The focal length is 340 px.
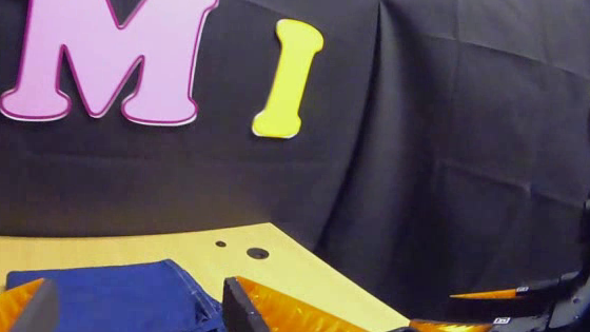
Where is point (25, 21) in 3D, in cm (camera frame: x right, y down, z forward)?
(-36.4, -23.9, 32.2)

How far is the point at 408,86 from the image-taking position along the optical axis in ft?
2.898

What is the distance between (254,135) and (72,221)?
436 millimetres

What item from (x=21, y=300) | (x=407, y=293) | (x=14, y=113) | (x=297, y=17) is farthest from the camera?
(x=407, y=293)

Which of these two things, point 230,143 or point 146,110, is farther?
point 230,143

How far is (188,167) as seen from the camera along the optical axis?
2.125 ft

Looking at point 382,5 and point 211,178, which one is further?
point 382,5

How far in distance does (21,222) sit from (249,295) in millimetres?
618

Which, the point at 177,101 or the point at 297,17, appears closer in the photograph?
the point at 177,101

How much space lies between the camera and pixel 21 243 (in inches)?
20.07

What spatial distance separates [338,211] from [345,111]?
1.092 feet

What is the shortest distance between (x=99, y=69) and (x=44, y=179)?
0.258 meters

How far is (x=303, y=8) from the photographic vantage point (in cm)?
68.8

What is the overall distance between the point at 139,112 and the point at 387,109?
0.658m

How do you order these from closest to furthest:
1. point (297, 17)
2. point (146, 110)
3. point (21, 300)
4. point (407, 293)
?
point (21, 300) → point (146, 110) → point (297, 17) → point (407, 293)

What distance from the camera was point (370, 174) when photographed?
952 mm

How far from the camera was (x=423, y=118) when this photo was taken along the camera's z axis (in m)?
0.867

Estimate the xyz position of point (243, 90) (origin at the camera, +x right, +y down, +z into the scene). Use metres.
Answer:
(-0.097, -0.169, 0.648)

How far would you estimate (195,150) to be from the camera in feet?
2.092

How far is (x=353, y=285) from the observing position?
75.6 cm

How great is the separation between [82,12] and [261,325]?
50.5cm

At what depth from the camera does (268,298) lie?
12.8 centimetres

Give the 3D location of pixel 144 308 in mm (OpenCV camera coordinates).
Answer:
(-216, 271, 468)
